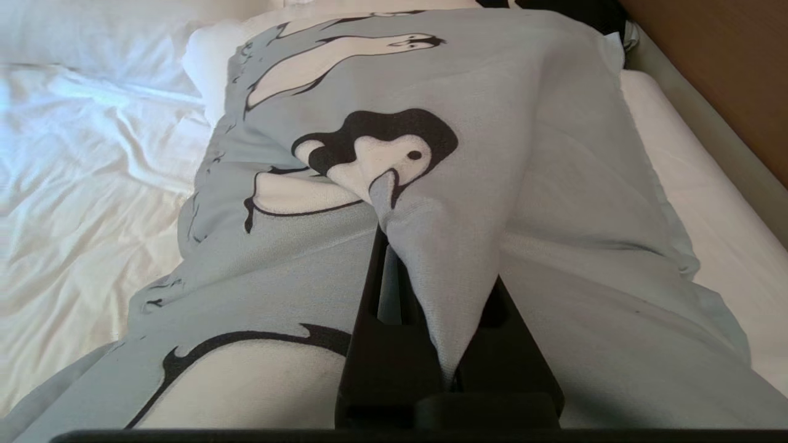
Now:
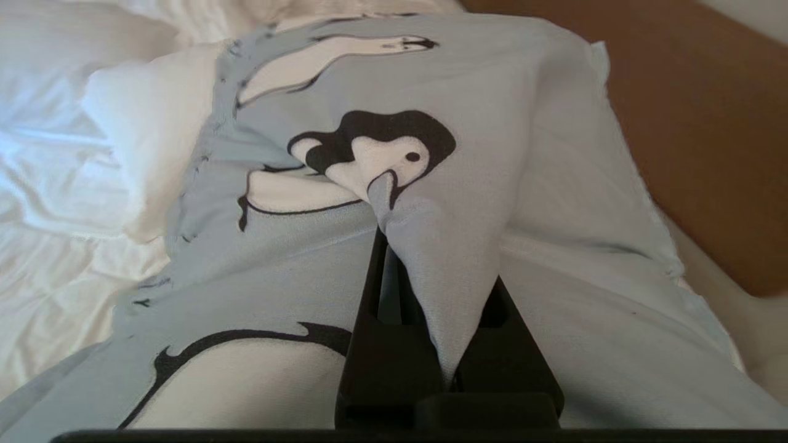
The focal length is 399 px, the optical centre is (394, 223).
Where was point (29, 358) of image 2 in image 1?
[122, 301]
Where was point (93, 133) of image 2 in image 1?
[191, 92]
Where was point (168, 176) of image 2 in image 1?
hidden
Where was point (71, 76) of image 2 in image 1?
[174, 35]
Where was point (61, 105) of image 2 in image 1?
[164, 63]
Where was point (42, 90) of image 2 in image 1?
[150, 49]
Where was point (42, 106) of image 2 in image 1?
[149, 64]
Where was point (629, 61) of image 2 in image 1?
out of view
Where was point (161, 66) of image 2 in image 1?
[254, 26]
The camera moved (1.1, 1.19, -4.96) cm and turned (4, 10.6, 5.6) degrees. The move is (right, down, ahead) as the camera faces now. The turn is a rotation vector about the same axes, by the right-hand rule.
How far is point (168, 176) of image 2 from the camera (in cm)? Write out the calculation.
Match in image 1: hidden, so can't triangulate
Estimated depth: about 74.8 cm
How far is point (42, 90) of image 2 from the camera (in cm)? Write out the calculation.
Match in image 1: (150, 49)
Lens distortion: small
With the camera's turn undone = (150, 49) rotated by (-4, -10.6, -5.6) degrees = (26, 89)
Shift in x = 26 - 42 = -16 px
Pixels from centre = 26 - 394 = -368 px
Depth = (focal length * move right - pixels from centre * move ahead) / shift = (399 * 1.1 - (-368) * (-4.96)) / (-16) = (438.9 - 1825.28) / (-16) = -1386.38 / (-16) = 86.6 cm
